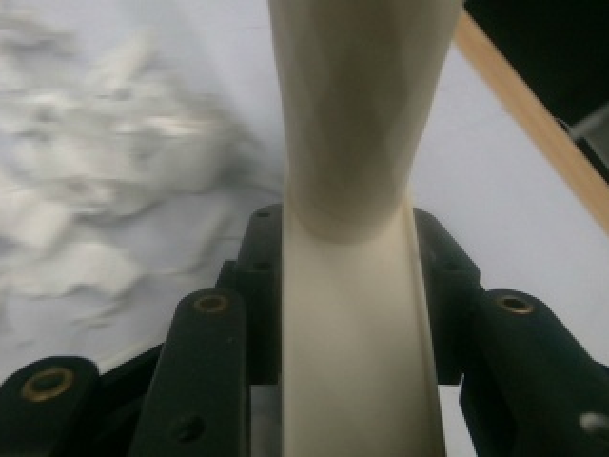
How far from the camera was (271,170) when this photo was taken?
0.541 feet

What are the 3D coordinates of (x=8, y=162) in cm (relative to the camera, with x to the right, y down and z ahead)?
(-8.9, -2.0, 12.3)

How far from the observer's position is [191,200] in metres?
0.14

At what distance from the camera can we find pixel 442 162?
0.22 metres

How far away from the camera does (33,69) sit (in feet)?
0.46

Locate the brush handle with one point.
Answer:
(351, 191)

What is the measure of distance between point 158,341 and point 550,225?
21.8 centimetres

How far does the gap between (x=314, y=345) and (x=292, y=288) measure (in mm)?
13

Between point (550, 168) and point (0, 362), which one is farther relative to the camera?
point (550, 168)

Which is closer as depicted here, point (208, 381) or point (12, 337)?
point (208, 381)

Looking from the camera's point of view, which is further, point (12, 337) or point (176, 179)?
point (176, 179)

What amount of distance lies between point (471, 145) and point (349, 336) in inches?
7.52

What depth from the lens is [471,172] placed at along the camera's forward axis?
8.77 inches

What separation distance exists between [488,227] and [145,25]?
0.601 feet

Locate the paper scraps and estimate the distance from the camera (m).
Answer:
(46, 219), 0.120 m

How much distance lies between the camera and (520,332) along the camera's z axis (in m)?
0.07

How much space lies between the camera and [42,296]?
0.366 ft

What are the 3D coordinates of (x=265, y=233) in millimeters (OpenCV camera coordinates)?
(-9, 1, 95)

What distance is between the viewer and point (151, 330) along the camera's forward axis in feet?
0.39
